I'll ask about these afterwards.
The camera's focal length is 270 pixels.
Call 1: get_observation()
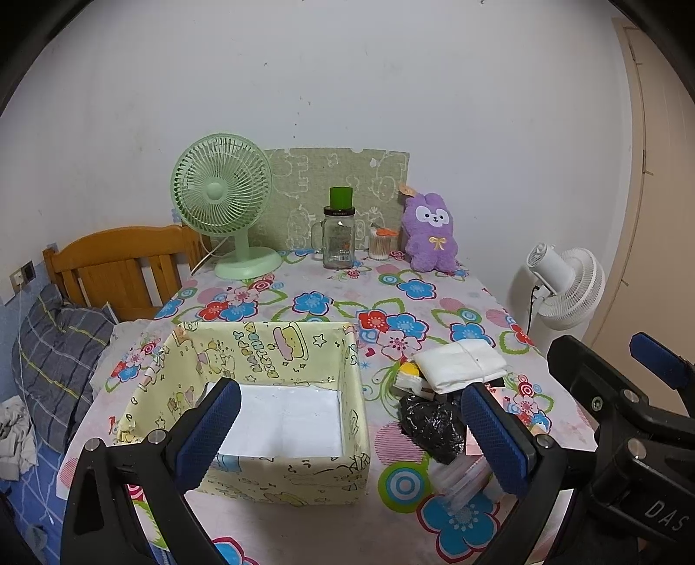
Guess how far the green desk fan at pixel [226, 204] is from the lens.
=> 0.450 meters
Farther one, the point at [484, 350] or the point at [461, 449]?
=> the point at [484, 350]
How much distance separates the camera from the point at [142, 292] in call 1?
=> 0.737 meters
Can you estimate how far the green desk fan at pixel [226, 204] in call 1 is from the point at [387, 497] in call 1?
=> 0.523 meters
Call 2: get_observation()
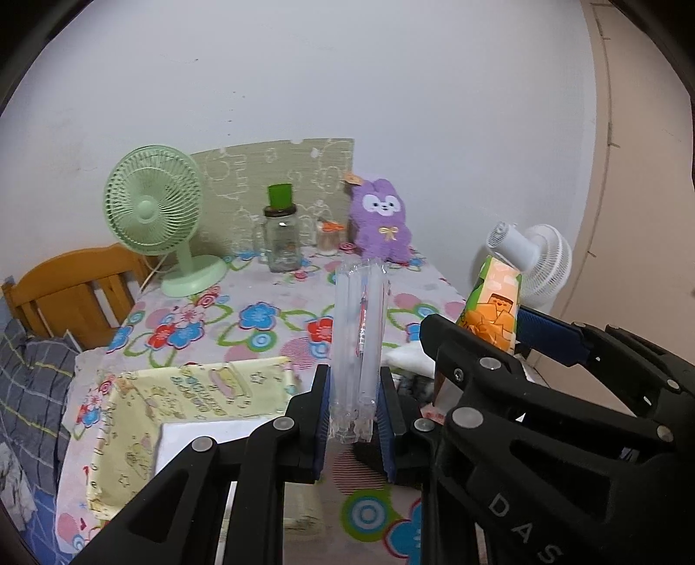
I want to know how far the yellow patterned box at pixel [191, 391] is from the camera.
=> 0.229 meters
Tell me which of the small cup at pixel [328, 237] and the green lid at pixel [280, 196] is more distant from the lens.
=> the small cup
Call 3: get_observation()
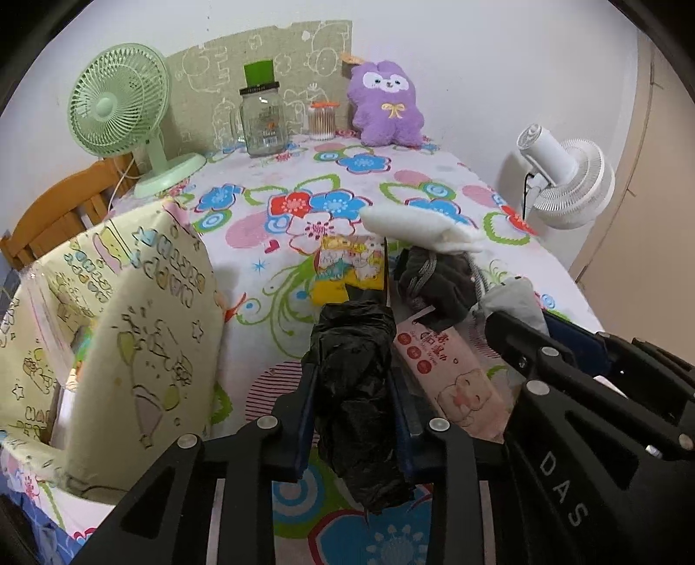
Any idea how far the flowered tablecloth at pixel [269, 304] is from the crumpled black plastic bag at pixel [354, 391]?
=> 0.119 meters
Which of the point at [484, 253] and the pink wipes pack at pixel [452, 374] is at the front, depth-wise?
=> the pink wipes pack at pixel [452, 374]
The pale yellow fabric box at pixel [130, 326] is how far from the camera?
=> 0.077 meters
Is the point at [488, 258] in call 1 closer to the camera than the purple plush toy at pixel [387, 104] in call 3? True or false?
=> false
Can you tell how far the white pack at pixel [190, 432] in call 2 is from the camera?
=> 0.247 meters
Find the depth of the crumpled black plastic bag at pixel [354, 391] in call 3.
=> 0.101 meters
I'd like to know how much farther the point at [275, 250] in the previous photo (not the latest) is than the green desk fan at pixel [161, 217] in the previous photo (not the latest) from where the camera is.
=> 0.183 meters
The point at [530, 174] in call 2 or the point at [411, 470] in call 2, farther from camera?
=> the point at [530, 174] in call 2
